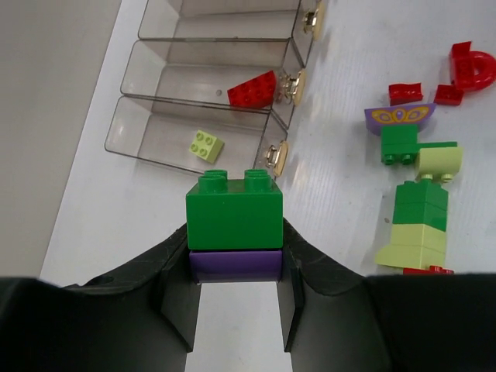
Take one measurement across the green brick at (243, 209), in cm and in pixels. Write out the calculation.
True size ~ 3.1 cm
Opposite edges: (187, 210), (282, 209)
Size in the image = sqrt((282 - 187)**2 + (210 - 209)**2) = 95 px
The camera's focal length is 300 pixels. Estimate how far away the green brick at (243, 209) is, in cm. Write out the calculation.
Depth = focal length * true size / size in the image = 300 * 3.1 / 95 = 9.8 cm
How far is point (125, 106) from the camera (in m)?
0.411
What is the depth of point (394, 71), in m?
0.330
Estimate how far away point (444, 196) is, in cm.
27.1
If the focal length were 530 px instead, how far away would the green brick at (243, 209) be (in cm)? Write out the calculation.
Depth = focal length * true size / size in the image = 530 * 3.1 / 95 = 17.3 cm
